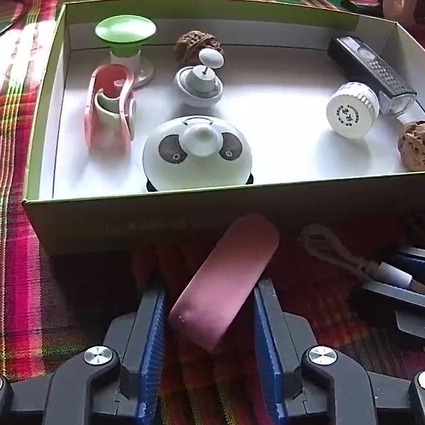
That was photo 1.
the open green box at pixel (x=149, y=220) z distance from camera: 12 cm
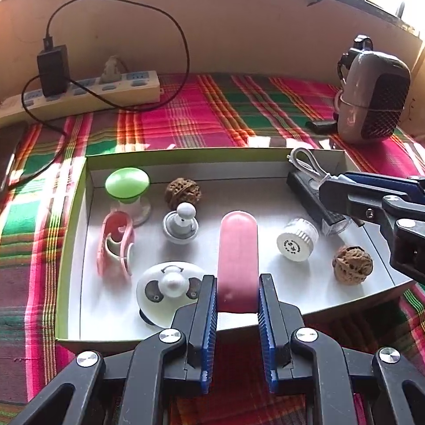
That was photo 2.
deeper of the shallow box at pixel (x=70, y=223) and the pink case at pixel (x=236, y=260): the shallow box
